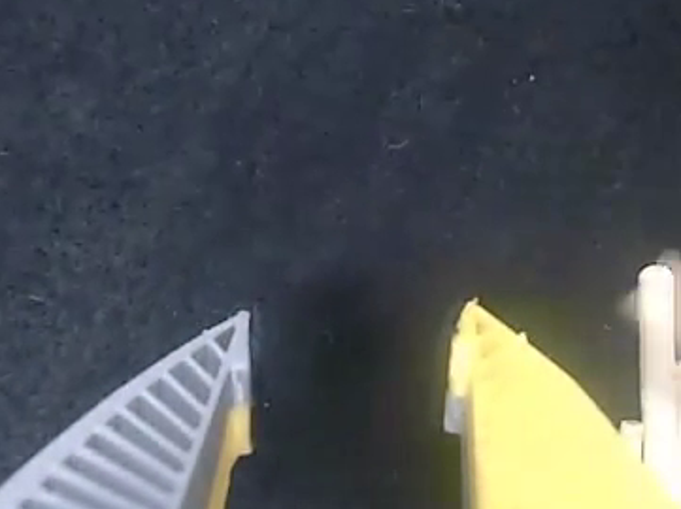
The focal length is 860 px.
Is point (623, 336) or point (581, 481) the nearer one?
point (581, 481)

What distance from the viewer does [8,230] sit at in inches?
5.56

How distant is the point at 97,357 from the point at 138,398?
38 mm

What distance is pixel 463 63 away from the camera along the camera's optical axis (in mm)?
142

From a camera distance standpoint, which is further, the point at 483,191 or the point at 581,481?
the point at 483,191

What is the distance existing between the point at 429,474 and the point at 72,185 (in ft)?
0.25

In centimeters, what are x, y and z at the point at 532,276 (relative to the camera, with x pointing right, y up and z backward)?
(3.3, -0.4, -14.6)

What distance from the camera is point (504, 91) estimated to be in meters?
0.14

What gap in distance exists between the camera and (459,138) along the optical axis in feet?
0.47

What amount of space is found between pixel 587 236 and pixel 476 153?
24 millimetres

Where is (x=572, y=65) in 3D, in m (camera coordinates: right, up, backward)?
(0.039, 0.032, -0.143)

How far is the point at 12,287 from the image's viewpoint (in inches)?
5.60

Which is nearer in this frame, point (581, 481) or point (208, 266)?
point (581, 481)

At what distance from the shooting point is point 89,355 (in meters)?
0.14

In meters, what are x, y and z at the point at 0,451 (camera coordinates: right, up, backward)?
(-0.056, -0.033, -0.145)

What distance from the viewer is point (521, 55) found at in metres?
0.14

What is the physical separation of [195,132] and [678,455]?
3.89 inches

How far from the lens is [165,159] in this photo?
14.1 centimetres

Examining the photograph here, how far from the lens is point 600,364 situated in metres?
0.15

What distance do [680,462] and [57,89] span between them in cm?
12.2
